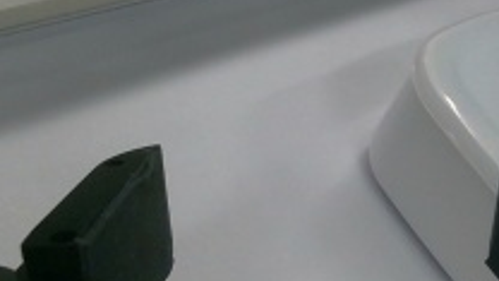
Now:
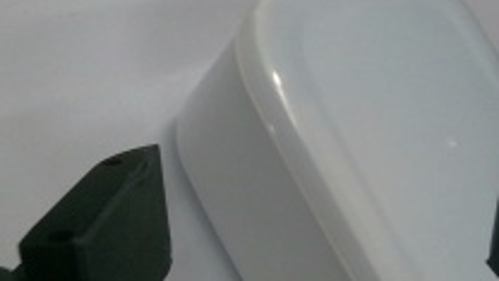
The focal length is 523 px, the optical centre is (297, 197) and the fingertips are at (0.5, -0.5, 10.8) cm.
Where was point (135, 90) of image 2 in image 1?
[333, 134]
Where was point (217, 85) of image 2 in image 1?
[399, 115]
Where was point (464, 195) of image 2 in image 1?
out of view
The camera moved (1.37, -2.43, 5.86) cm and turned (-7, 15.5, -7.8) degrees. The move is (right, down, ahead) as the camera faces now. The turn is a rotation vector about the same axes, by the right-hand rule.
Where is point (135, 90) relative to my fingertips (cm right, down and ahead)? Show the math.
Match in image 1: (333, 134)
Lens distortion: small
Corrected for the turn = (333, 134) rotated by (7, -15.5, 7.8) degrees = (203, 62)
Parallax in x = 203 - 135 = 68 px
Pixels from centre = 203 - 297 = -94 px
Depth = (focal length * move right - pixels from centre * move ahead) / parallax = (523 * 1.37 - (-94) * 5.86) / 68 = (716.51 - (-550.84)) / 68 = 1267.35 / 68 = 18.6 cm
Right of the camera = (x - centre x) * depth / focal length = (135 - 297) * 18.6 / 523 = -5.8 cm
Down from the camera = (y - centre y) * depth / focal length = (90 - 197) * 18.6 / 523 = -3.8 cm
From the fingertips = (right, down, depth) - fingertips = (-5.8, -3.8, 18.6) - (0.5, -0.5, 10.8) = (-6.3, -3.3, 7.8) cm
Would closing now pinch that exact spot? no
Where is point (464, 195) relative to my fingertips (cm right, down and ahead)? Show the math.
Match in image 1: out of view, so can't triangulate
Depth by eye: about 15.6 cm
Right of the camera = (x - centre x) * depth / focal length = (464 - 297) * 15.6 / 523 = 5.0 cm
Down from the camera = (y - centre y) * depth / focal length = (195 - 197) * 15.6 / 523 = -0.1 cm
From the fingertips = (right, down, depth) - fingertips = (5.0, -0.1, 15.6) - (0.5, -0.5, 10.8) = (4.5, 0.4, 4.8) cm
Would closing now pinch that exact spot? no
